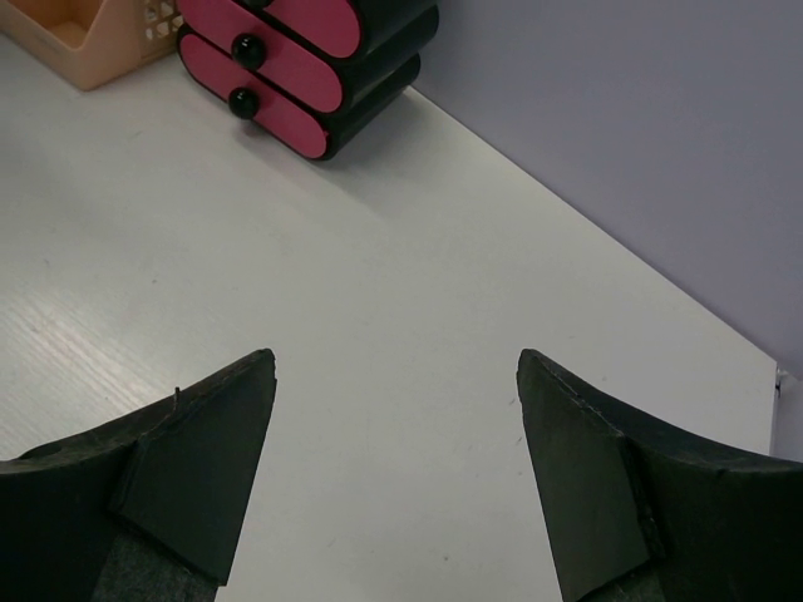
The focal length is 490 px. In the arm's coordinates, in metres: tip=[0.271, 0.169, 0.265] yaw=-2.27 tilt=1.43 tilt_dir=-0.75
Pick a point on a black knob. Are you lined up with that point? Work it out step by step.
Black knob: pixel (244, 100)
Spot straight below the gripper: (291, 495)
Gap right in the picture ≈ -0.097 m
Gap up in the picture ≈ 0.345 m
Picture right, in the arm's axes = (cos(yaw), sin(yaw)) = (cos(-2.27), sin(-2.27)) = (-0.644, -0.765)
Picture up, in the arm's axes = (-sin(yaw), cos(yaw)) = (0.765, -0.644)
Move = gap right * picture right + gap up * picture up = -0.097 * (-0.644, -0.765) + 0.345 * (0.765, -0.644) = (0.326, -0.148) m
Target = tip + move = (0.271, 0.169) + (0.326, -0.148) = (0.597, 0.021) m
Distance to move = sqrt(0.326^2 + (-0.148)^2) = 0.358 m
Lined up (within 0.02 m)? 0.358 >= 0.02, so no
